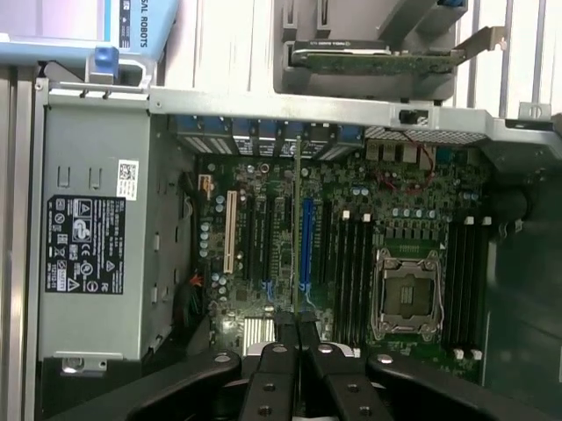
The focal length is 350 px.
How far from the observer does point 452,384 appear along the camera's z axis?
86 millimetres

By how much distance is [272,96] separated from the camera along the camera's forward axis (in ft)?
0.732

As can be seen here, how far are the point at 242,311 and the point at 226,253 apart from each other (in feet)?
0.229

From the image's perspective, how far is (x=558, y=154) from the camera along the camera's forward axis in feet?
0.826

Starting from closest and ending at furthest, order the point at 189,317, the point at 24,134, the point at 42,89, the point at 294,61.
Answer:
the point at 42,89, the point at 189,317, the point at 294,61, the point at 24,134

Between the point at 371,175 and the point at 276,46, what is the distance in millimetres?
180

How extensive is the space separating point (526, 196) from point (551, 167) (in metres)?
0.051

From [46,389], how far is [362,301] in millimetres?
290

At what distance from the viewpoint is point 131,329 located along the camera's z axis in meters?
0.228

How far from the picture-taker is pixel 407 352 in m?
0.386

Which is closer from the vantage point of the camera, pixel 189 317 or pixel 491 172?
pixel 189 317

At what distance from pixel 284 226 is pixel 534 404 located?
28.6 centimetres

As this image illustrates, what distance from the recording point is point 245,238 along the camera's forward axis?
0.374 m

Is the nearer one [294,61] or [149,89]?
[149,89]

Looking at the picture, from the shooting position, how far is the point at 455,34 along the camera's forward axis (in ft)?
1.311

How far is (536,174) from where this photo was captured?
31.6 centimetres

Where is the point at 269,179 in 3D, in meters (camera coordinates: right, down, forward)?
(-0.012, -0.038, 0.375)

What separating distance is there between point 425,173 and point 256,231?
0.646ft

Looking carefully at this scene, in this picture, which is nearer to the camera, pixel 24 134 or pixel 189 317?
pixel 189 317

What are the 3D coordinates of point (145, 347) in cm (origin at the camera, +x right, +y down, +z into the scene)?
(-9.3, 9.2, 23.8)

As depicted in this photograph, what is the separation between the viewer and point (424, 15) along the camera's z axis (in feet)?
1.091

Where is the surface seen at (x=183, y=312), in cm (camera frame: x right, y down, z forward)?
(-8.6, 8.7, 30.4)

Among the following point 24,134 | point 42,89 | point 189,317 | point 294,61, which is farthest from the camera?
point 24,134
